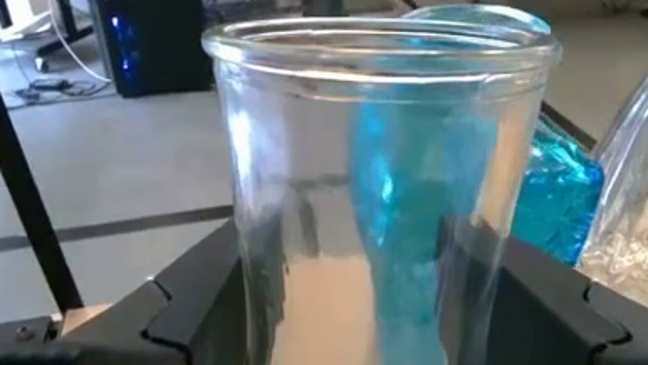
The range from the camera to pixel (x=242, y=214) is 0.08 m.
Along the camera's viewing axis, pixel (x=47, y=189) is 2.04 m out.
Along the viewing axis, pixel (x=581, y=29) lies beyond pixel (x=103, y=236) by 1.50 m.
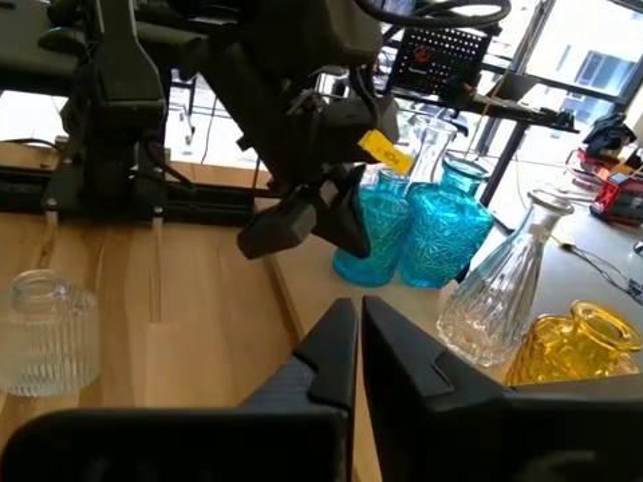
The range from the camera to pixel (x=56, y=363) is 0.29 m.
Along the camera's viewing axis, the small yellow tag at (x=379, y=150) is 0.31 m out.
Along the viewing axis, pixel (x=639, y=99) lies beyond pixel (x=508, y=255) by 4.21 m.
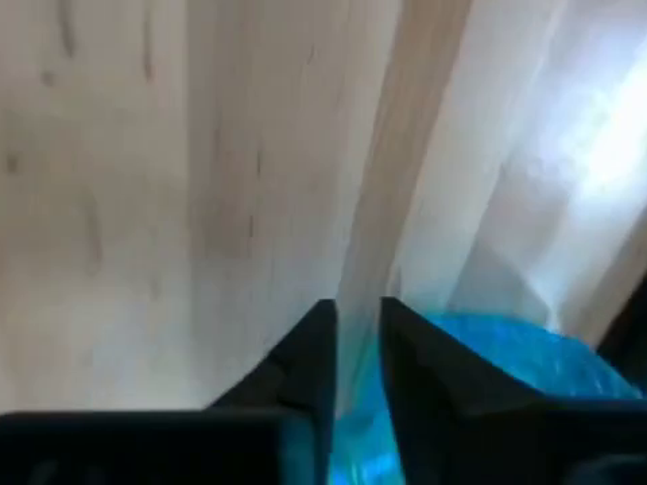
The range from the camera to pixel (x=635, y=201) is 0.16 m.
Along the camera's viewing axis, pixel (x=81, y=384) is 0.12 m out.
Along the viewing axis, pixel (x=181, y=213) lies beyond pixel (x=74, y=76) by 0.02 m.
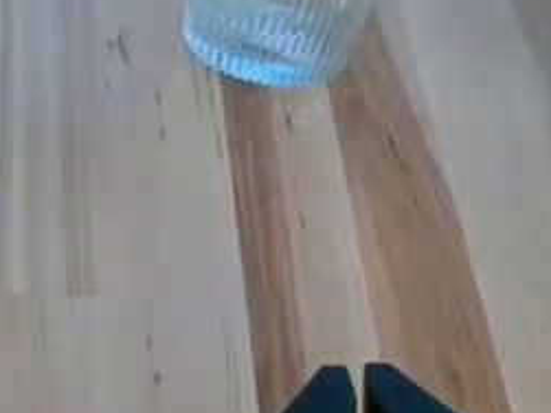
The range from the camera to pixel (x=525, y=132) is 0.31 m.
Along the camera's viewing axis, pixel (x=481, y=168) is 0.29 m out.
